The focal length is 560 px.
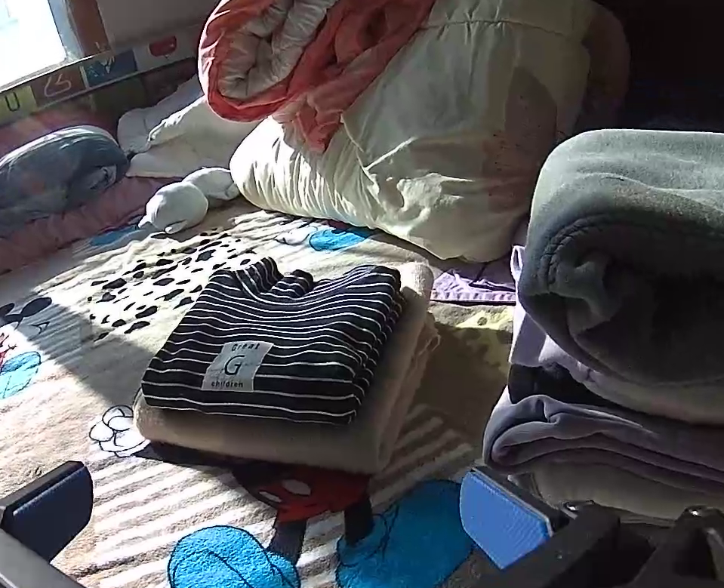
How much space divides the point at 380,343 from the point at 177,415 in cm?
17.7

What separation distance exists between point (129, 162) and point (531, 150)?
95.8 cm

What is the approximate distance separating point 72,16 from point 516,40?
1418 mm

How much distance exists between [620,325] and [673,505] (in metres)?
0.10

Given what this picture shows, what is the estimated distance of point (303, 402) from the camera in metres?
0.38

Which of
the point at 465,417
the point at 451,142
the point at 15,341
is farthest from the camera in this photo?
the point at 15,341

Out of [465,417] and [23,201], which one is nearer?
[465,417]

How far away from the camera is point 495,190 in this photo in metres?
0.61

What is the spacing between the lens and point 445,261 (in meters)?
0.67

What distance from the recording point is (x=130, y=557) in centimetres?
35.3

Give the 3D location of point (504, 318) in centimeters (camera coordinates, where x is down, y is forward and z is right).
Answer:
(2.3, 54.6, 14.2)

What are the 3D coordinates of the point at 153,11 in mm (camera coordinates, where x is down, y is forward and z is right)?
(-890, 1501, -608)

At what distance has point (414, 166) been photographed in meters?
0.64

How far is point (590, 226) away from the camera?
20.3 cm

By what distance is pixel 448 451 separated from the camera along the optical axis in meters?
0.40

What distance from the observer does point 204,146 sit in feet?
3.90

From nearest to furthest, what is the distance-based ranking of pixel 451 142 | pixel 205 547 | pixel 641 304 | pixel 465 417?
pixel 641 304 → pixel 205 547 → pixel 465 417 → pixel 451 142

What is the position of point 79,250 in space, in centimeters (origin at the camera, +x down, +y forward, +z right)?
(-9.9, 106.0, -57.9)

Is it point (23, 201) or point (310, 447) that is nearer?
point (310, 447)

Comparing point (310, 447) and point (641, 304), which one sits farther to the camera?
point (310, 447)

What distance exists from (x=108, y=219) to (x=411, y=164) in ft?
2.64

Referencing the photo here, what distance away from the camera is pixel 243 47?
77.9 cm

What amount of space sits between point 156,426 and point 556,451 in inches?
13.02
